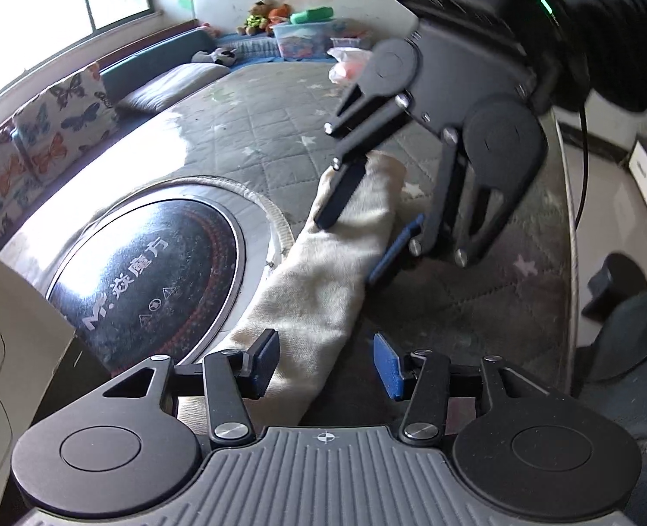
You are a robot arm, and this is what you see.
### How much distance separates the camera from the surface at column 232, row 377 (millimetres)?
82 millimeters.

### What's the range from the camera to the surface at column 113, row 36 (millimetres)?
1721 millimeters.

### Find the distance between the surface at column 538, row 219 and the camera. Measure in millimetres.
240 millimeters.

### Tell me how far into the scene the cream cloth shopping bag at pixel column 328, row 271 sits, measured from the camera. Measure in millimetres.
203 millimeters.

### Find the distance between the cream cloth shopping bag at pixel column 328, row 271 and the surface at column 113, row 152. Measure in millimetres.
477 millimeters.

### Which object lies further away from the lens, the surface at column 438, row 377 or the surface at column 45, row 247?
The surface at column 45, row 247.

